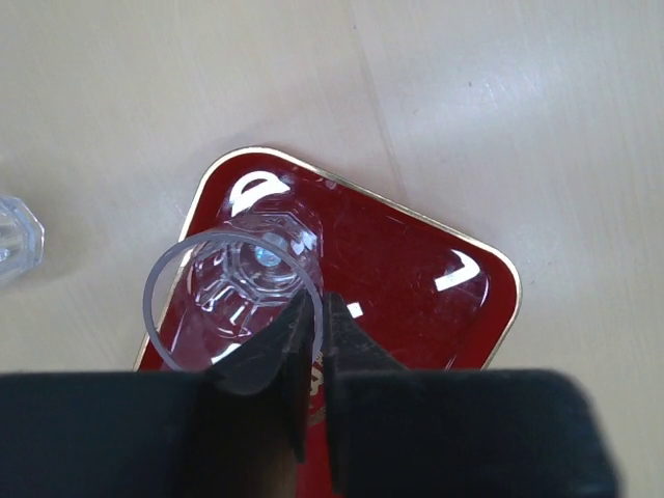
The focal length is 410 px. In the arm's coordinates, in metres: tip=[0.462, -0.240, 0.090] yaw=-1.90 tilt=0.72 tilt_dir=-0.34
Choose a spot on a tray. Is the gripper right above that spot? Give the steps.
Tray: pixel (415, 280)
Going straight down, the gripper lands at: (322, 266)
Offset right in the image ≈ 0.048 m
Offset up in the image ≈ -0.009 m
Image right, in the arm's axes = (cos(yaw), sin(yaw)) = (cos(-1.90), sin(-1.90)) = (-0.323, -0.946)
Image up, in the arm's axes = (-sin(yaw), cos(yaw)) = (0.946, -0.323)
Move = offset right × image right + offset up × image up = 0.048 × (-0.323, -0.946) + (-0.009) × (0.946, -0.323) = (-0.024, -0.043) m
Goal = tip + move = (0.462, -0.240) + (-0.024, -0.043) = (0.438, -0.283) m
Length of the move = √((-0.024)² + (-0.043)²) = 0.049 m
Lined up (within 0.02 m)? 0.049 ≥ 0.02, so no
